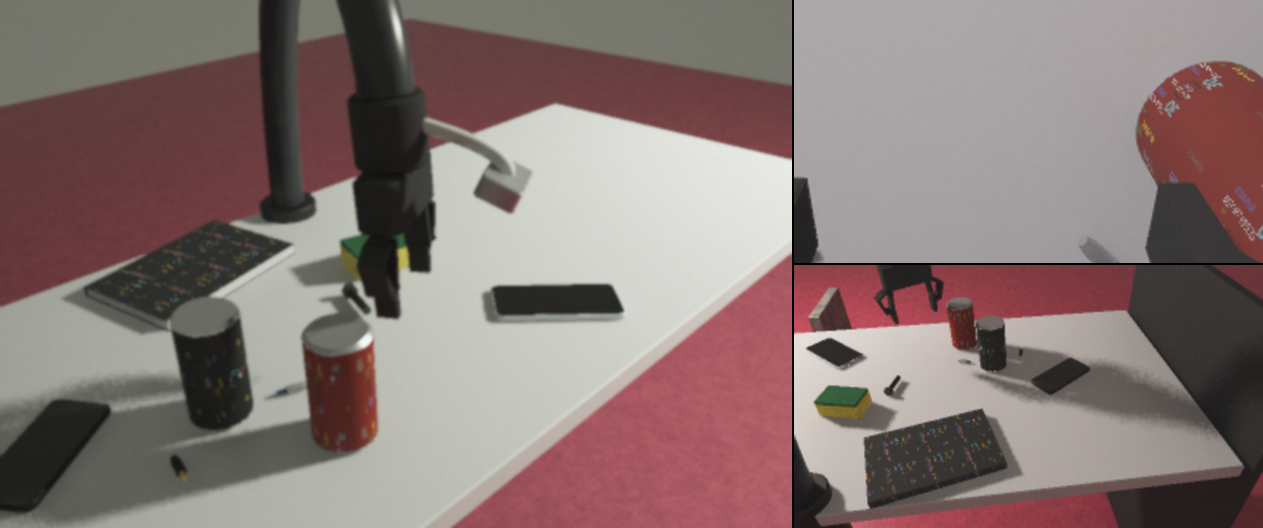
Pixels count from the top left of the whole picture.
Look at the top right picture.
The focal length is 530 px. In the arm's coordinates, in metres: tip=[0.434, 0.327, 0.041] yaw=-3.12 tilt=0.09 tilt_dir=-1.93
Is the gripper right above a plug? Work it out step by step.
Plug: at (1100, 258)
Spot straight below the gripper: (977, 65)
Offset right in the picture ≈ 0.064 m
Offset up in the picture ≈ -0.102 m
Picture right, in the arm's axes = (cos(yaw), sin(yaw)) = (cos(-3.12), sin(-3.12)) = (-1.000, -0.022)
Picture up, in the arm's axes = (-sin(yaw), cos(yaw)) = (0.022, -1.000)
Move = offset right · picture right + offset up · picture up = 0.064 · (-1.000, -0.022) + (-0.102) · (0.022, -1.000) = (-0.066, 0.101) m
Target = tip + move = (0.434, 0.327) + (-0.066, 0.101) = (0.368, 0.428) m
Distance to move = √((-0.066)² + 0.101²) = 0.121 m
Lined up (within 0.02 m)? 0.121 ≥ 0.02, so no
